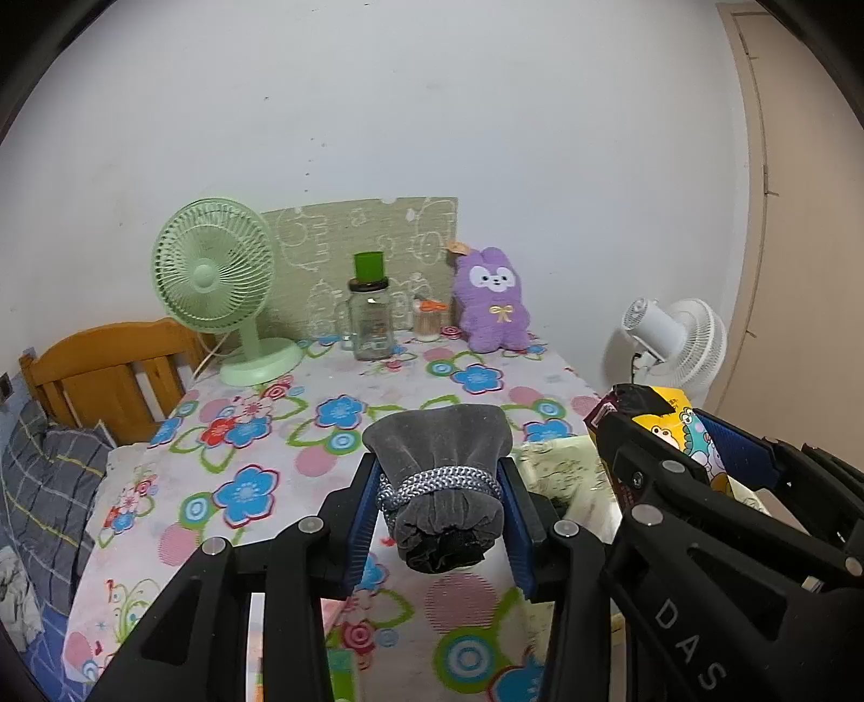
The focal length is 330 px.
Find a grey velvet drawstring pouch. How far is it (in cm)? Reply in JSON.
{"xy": [440, 465], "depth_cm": 9.9}
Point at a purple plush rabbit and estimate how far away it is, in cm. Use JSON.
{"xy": [492, 303], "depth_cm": 60.2}
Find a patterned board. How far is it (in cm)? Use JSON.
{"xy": [368, 238], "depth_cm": 62.5}
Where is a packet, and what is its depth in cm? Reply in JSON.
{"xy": [675, 419], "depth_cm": 10.7}
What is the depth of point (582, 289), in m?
0.757
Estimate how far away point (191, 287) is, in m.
0.381
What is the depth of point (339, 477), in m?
0.350
